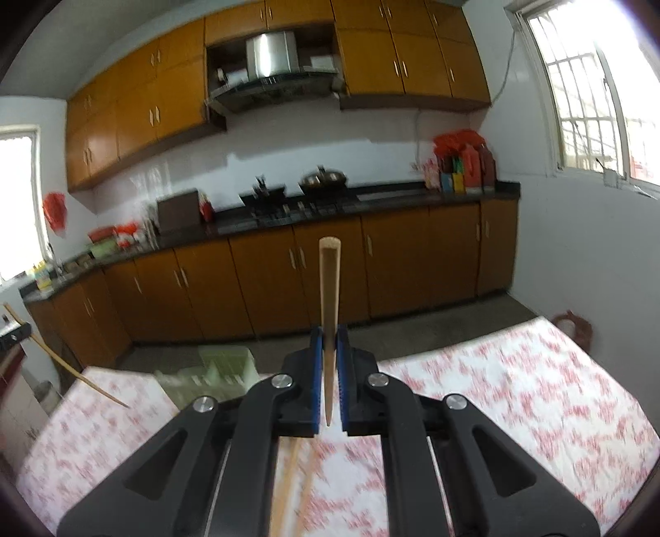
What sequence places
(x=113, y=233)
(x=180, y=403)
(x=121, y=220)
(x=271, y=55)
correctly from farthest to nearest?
(x=121, y=220)
(x=113, y=233)
(x=271, y=55)
(x=180, y=403)

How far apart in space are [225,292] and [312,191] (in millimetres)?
824

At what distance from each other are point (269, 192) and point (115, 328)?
61.81 inches

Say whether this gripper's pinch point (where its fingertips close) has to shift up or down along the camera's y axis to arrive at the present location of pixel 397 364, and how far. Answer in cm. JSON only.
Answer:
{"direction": "down", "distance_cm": 14.1}

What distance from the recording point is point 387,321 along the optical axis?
165.0 cm

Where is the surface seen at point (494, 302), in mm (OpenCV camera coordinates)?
(1243, 244, 1603)

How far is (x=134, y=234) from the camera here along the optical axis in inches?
67.84

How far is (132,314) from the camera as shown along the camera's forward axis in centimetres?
147.2

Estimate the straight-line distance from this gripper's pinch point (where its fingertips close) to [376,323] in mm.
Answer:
1581

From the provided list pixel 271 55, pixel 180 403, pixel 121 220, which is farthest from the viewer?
pixel 121 220

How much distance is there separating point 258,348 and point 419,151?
6.194ft

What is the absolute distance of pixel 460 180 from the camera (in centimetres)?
162.9

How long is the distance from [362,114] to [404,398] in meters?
2.030

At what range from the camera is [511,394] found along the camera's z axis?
0.299m

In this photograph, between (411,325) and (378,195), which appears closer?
(411,325)

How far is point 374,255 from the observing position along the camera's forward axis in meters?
1.452

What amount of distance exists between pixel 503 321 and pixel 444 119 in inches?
64.45

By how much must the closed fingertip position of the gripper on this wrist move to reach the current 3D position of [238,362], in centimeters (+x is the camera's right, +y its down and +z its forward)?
(-11.8, 8.3, 16.7)

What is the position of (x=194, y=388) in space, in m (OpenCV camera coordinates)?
(-0.159, 0.140, 0.246)

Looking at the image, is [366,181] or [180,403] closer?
[180,403]

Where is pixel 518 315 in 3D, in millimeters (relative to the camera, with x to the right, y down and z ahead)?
(1312, 317, 1377)

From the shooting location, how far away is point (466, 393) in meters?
0.336

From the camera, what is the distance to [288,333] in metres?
1.654

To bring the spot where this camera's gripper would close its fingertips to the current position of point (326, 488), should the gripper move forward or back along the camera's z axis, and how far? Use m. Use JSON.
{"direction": "forward", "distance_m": 0.099}

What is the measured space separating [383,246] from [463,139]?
3.637 ft

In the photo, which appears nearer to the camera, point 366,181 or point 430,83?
point 430,83

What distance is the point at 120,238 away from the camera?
164.4 centimetres
